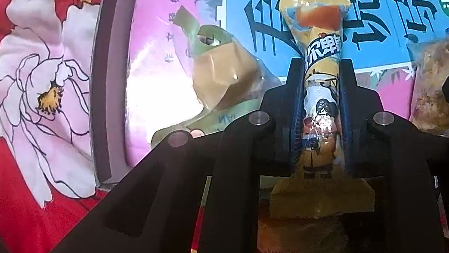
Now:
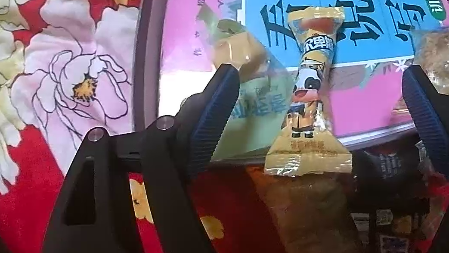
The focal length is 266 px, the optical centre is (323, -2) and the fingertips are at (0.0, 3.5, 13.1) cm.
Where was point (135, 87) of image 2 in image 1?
[93, 99]
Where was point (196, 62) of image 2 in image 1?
[168, 70]
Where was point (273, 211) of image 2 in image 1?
out of view
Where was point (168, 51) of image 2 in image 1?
[135, 56]
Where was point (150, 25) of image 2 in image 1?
[114, 25]
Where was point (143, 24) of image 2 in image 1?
[104, 23]
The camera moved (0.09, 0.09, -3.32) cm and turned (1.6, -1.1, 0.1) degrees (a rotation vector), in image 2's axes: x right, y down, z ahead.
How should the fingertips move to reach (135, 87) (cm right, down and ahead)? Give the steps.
Same point in image 1: (93, 99)
Lens distortion: too large to triangulate
Depth ~ 11.1 cm
Right of the camera ~ -10.1 cm
Down from the camera ~ 4.8 cm
Offset = (right, down, depth) - fingertips = (-10.1, 4.8, 11.1) - (0.0, 3.5, 13.1) = (-10.1, 1.3, -2.0) cm
Between the fingers? no
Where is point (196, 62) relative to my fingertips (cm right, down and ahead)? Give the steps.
Same point in image 1: (168, 70)
Lens distortion: too large to triangulate
Depth ~ 15.5 cm
Right of the camera ~ -8.2 cm
Down from the camera ~ 4.2 cm
Offset = (right, down, depth) - fingertips = (-8.2, 4.2, 15.5) - (0.0, 3.5, 13.1) = (-8.2, 0.7, 2.4) cm
Between the fingers? no
